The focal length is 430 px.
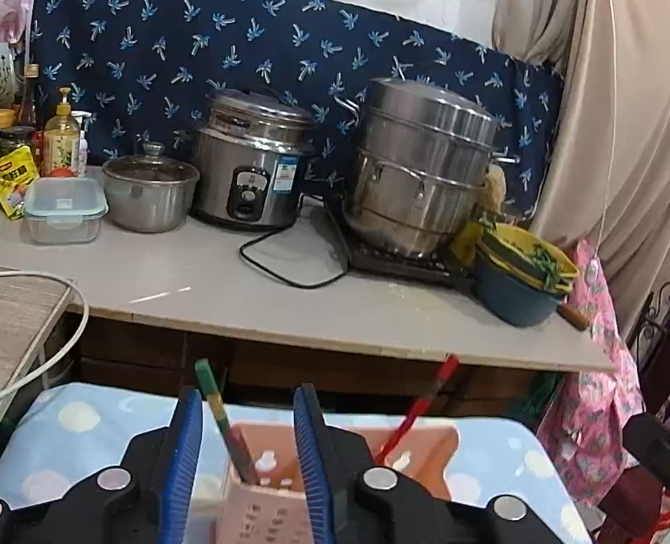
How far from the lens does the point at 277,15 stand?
35.14 inches

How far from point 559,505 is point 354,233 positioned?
2.035ft

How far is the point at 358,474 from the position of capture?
81mm

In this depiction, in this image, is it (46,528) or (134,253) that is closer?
(46,528)

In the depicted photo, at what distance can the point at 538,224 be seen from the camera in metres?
1.132

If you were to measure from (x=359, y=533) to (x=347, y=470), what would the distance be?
0.056 ft

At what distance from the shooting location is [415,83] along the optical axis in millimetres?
747

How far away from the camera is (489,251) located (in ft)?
2.733

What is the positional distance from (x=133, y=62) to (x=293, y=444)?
98.1 centimetres

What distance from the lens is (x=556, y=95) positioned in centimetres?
108.2

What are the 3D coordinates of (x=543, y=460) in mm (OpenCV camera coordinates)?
(312, 261, 529)

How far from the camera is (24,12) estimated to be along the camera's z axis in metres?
0.715

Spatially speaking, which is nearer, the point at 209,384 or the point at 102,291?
the point at 209,384

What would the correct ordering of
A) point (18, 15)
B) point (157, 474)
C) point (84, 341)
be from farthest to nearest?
point (18, 15)
point (84, 341)
point (157, 474)

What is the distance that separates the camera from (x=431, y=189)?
76.4cm

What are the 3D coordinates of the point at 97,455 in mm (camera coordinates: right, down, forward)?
(-231, 187, 358)

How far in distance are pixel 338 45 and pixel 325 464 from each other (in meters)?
1.050

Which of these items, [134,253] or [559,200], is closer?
[134,253]

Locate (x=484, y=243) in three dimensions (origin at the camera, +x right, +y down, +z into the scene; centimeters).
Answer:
(30.9, -5.8, 84.9)

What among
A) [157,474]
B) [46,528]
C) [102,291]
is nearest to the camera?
[46,528]

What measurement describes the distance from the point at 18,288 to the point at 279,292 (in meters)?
0.396

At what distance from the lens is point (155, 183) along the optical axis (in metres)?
0.700

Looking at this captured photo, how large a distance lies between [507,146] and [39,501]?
4.041ft
